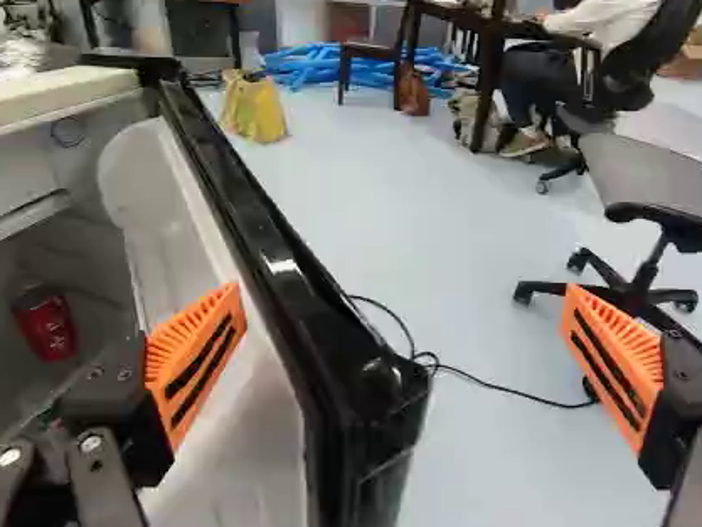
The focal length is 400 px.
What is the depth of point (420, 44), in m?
4.041
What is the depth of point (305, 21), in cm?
351.0
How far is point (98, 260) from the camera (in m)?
0.607
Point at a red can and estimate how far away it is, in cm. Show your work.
Pixel: (41, 310)
Endpoints: (31, 285), (59, 359)
Apparent size = √((59 - 31)² + (359 - 285)²) = 79 px
True size ≈ 11.1 cm
Distance from the camera = focal length · true size / apparent size = 400 · 11.1 / 79 = 56.2 cm
